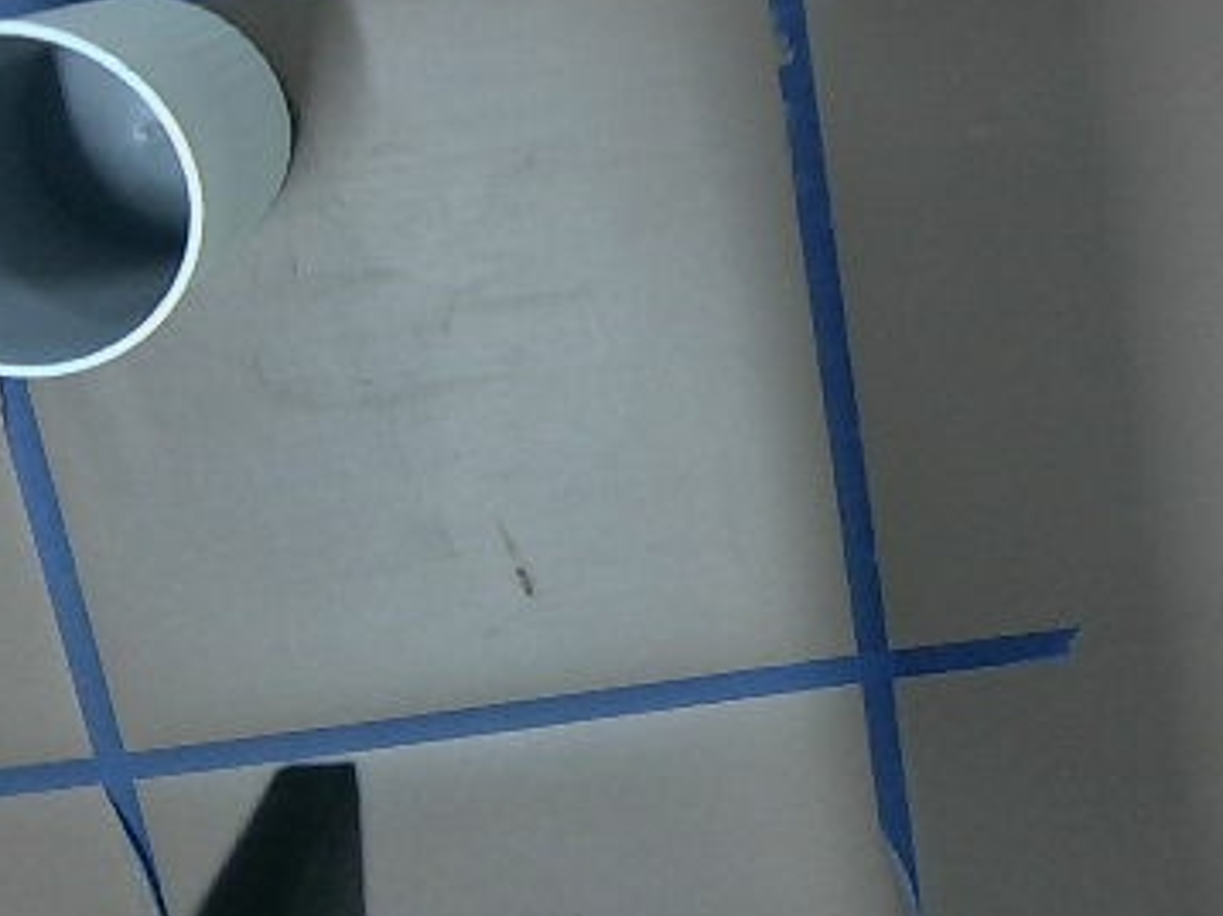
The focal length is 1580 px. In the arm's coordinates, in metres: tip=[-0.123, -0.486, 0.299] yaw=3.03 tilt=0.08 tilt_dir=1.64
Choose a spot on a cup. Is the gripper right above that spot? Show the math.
Cup: pixel (42, 176)
Spot straight below the gripper: (744, 235)
Gap right in the picture ≈ -0.200 m
Gap up in the picture ≈ 0.023 m
Picture right, in the arm's axes = (cos(yaw), sin(yaw)) = (cos(3.03), sin(3.03)) = (-0.994, 0.111)
Picture up, in the arm's axes = (-sin(yaw), cos(yaw)) = (-0.111, -0.994)
Move = gap right × picture right + gap up × picture up = -0.200 × (-0.994, 0.111) + 0.023 × (-0.111, -0.994) = (0.196, -0.045) m
Goal = tip + move = (-0.123, -0.486) + (0.196, -0.045) = (0.073, -0.531) m
Length of the move = √(0.196² + (-0.045)²) = 0.201 m
Lined up (within 0.02 m)? 0.201 ≥ 0.02, so no
